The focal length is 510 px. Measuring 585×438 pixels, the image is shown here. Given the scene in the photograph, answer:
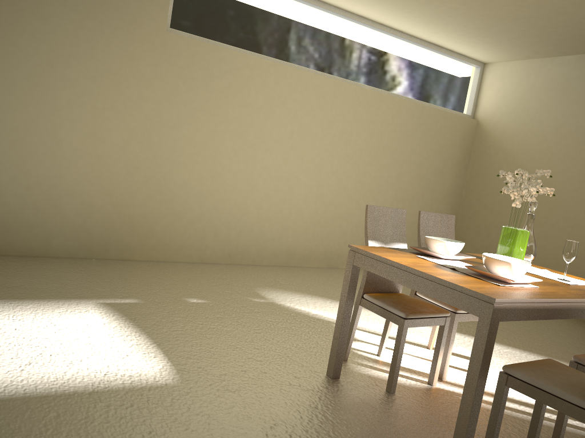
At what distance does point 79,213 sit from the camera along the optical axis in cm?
461

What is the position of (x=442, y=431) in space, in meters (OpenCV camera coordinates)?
(0.75, 1.07, 2.54)

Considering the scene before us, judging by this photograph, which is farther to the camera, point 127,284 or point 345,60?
point 345,60

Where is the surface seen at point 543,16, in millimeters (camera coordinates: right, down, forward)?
(2438, -1971, 4932)

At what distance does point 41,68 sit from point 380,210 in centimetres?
309

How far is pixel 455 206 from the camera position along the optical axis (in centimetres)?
714

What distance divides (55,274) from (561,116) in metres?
5.74

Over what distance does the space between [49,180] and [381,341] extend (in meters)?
3.14

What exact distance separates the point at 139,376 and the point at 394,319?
142 cm

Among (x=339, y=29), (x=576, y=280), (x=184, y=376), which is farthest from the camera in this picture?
(x=339, y=29)

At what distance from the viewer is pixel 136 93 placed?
4675 millimetres

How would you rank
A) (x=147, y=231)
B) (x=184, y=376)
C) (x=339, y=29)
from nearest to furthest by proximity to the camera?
(x=184, y=376) → (x=147, y=231) → (x=339, y=29)

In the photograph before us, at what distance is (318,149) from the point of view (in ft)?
19.0

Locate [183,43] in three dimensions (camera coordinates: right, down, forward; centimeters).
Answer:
(-103, -167, 481)

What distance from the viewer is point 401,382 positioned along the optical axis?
3.07 metres

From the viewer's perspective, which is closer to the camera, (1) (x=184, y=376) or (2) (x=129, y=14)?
(1) (x=184, y=376)

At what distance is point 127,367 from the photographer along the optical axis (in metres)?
2.66

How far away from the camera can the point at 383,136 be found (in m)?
6.25

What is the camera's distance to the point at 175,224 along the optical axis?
509cm

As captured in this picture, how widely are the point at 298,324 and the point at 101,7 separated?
3.19 m

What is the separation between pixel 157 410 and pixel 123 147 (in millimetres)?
3013

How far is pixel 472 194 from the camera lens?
705cm

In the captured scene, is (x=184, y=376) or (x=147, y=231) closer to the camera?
(x=184, y=376)
